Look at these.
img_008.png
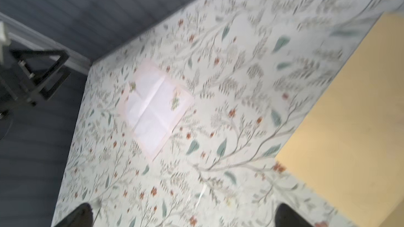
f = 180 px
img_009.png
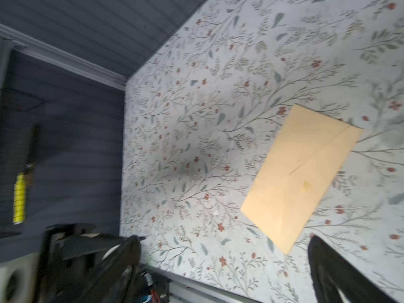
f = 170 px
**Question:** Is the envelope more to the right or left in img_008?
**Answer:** right

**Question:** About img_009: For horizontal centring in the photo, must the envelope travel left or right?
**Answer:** left

